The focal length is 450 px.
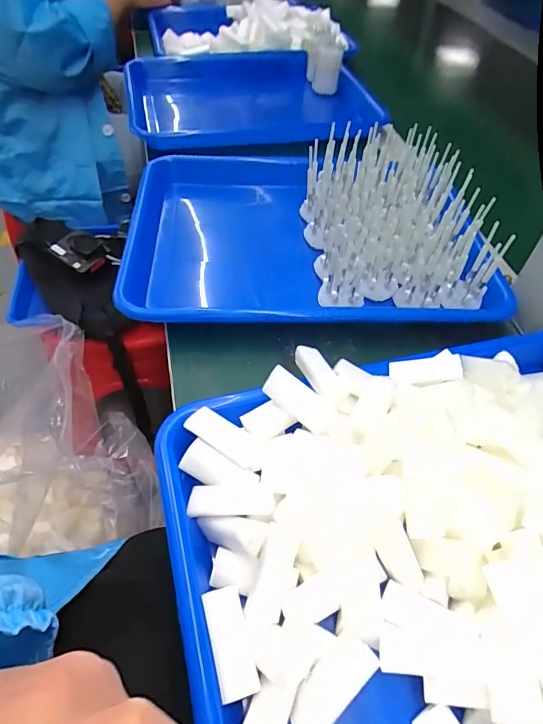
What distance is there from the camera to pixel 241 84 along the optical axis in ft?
2.441

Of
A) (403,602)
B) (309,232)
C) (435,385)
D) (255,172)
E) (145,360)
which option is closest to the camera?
(403,602)

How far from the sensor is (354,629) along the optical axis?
22.4 cm

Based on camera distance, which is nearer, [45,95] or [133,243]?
[133,243]

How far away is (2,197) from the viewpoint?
89.6 centimetres

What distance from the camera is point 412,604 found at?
22.5 centimetres

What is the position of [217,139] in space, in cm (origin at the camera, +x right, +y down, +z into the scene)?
(-6.6, -27.5, 55.6)

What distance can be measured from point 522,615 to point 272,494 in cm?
13.5

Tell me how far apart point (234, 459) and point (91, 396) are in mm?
592

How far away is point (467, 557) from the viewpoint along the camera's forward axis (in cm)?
22.7

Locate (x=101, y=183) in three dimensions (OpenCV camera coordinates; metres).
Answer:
(-0.347, -0.363, 0.917)

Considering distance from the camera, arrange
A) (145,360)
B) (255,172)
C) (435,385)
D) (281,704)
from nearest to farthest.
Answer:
(281,704)
(435,385)
(255,172)
(145,360)

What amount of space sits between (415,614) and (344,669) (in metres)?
0.043

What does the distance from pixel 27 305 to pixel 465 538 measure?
69.6cm

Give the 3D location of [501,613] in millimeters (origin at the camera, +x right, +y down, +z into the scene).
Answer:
(112, 122, 218)

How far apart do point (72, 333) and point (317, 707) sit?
56.3 cm

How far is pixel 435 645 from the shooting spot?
0.697ft

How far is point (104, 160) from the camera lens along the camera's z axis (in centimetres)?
88.7

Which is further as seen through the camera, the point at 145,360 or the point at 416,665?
the point at 145,360

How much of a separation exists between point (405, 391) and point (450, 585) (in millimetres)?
113

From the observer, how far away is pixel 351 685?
21.2 cm

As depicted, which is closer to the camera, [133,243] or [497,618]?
[497,618]

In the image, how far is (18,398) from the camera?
0.786 metres
